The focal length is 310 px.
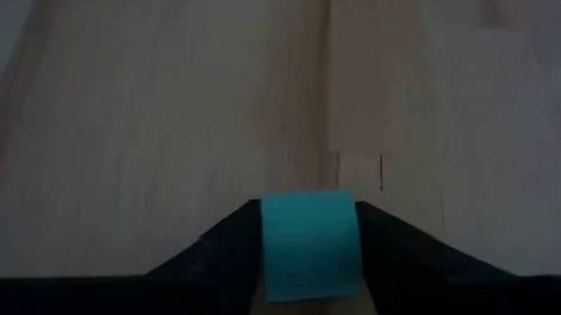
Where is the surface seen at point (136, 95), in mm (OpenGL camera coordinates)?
(-58, 25, -125)

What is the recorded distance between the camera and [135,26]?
0.136 metres

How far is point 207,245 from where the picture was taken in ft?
0.235

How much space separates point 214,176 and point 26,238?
69mm

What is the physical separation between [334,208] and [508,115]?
0.084 metres

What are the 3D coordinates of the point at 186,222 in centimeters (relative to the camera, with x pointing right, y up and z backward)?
(-3.3, -2.3, -10.8)

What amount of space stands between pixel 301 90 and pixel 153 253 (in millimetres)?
82

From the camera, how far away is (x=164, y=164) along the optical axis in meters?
0.115

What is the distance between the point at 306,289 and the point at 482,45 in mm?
123

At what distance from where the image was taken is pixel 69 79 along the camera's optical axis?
0.128 metres

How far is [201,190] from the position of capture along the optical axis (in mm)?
112

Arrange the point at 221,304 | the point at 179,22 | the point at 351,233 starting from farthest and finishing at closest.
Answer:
the point at 179,22 > the point at 351,233 > the point at 221,304

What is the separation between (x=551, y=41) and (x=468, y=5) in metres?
0.037

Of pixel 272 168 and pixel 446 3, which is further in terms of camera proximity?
pixel 446 3

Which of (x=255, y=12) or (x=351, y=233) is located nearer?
(x=351, y=233)

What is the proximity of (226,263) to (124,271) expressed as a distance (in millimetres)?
57

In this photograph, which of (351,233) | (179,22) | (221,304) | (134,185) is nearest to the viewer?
(221,304)

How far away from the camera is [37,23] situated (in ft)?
0.450

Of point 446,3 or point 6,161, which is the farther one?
point 446,3

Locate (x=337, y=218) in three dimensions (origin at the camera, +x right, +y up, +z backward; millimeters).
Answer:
(17, -18, -90)

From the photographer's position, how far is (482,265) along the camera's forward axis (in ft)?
0.204

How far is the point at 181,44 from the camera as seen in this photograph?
5.21 inches

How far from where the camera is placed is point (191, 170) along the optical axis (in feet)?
0.374
